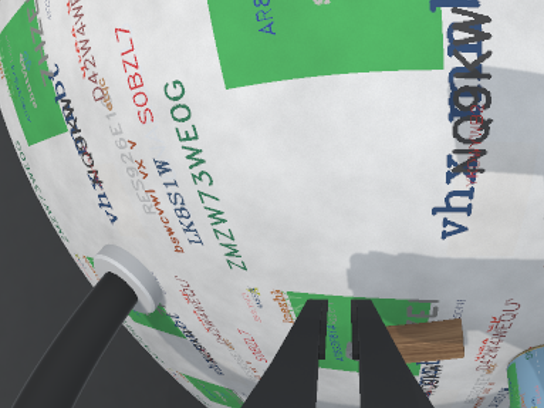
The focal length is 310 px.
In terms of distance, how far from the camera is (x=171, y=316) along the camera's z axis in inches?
13.96

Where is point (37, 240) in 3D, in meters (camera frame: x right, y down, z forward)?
(-0.365, 0.054, 0.390)

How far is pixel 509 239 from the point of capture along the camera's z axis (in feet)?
0.472

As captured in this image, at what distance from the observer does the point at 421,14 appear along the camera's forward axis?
105 mm

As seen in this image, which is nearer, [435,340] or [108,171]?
[435,340]

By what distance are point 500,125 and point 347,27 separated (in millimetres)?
86

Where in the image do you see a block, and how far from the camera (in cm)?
[429, 340], 19.2 cm

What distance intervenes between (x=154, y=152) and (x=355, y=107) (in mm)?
140

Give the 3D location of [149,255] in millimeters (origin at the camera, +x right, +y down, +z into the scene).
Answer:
(-120, 48, 288)

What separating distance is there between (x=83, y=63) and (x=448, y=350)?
34.5 cm

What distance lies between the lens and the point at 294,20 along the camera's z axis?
128mm

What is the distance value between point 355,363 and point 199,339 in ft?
0.642

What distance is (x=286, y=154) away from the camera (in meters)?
0.170

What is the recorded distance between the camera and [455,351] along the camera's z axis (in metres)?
0.188

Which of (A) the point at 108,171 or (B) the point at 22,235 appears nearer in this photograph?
(A) the point at 108,171

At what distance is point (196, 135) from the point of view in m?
0.186

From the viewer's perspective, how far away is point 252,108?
0.162 meters
